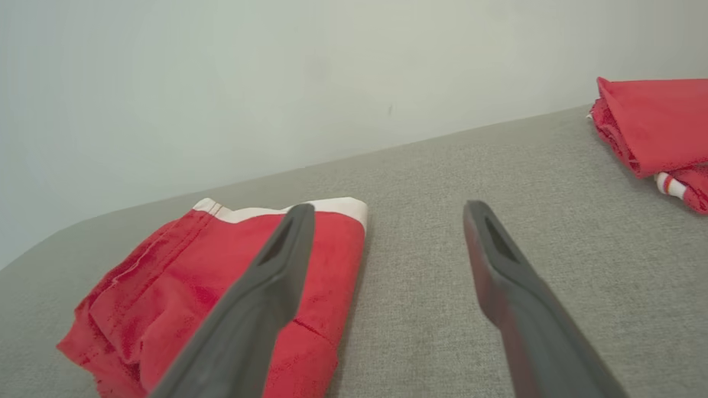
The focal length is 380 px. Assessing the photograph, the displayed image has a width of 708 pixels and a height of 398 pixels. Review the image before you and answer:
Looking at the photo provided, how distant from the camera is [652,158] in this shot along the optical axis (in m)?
0.220

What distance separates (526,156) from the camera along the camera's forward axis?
327 millimetres

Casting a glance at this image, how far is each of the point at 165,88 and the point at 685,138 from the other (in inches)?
28.14

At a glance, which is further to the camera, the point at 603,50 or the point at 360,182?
the point at 603,50

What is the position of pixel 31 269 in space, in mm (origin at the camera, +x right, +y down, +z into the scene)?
(-363, 80, 461)

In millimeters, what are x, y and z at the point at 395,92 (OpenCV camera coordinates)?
(67, -170, 592)

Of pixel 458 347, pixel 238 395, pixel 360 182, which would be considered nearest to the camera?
pixel 238 395

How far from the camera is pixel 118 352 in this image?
205 millimetres

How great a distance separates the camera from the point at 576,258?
0.210m

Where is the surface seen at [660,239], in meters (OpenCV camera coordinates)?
(0.182, 0.024, 0.199)

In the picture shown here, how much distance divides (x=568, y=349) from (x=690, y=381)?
0.142m

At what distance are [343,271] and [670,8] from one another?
56.9cm

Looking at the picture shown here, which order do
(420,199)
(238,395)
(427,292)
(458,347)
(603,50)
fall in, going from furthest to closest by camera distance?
1. (603,50)
2. (420,199)
3. (427,292)
4. (458,347)
5. (238,395)

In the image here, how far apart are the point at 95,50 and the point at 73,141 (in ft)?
0.631

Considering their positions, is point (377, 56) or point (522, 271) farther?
point (377, 56)

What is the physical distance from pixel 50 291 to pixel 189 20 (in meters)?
0.428

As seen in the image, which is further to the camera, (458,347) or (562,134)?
(562,134)

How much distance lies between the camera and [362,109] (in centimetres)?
61.8

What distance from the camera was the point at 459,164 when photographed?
0.355m

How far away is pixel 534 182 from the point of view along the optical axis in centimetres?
28.7

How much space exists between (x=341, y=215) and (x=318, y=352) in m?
0.106

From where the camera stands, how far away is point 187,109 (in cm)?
68.3

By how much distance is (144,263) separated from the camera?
26.8 centimetres
